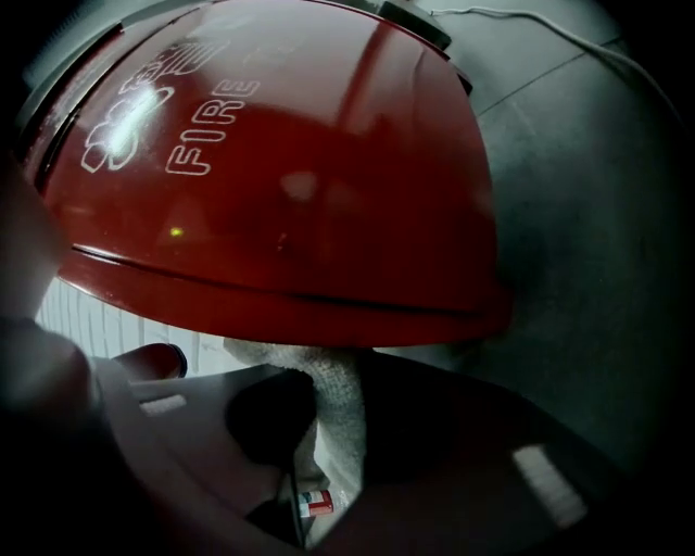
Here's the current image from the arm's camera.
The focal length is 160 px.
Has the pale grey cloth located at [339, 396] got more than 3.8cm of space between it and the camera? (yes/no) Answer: Yes
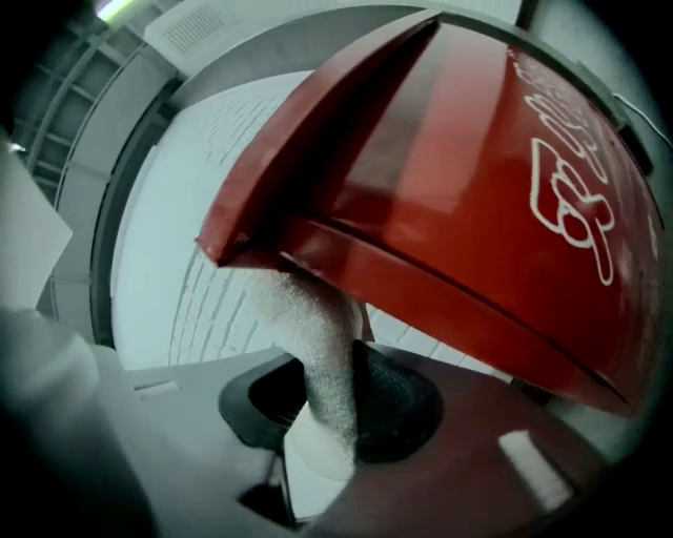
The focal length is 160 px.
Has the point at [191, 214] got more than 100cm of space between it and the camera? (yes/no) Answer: No
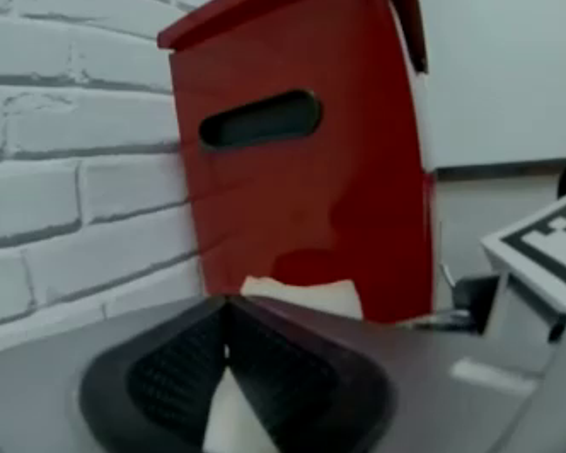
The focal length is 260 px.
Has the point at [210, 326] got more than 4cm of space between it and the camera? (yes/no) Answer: Yes
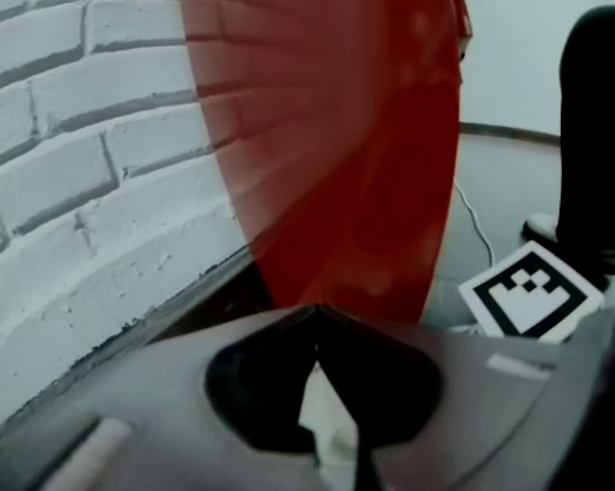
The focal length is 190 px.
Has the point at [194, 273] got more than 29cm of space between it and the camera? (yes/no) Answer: No
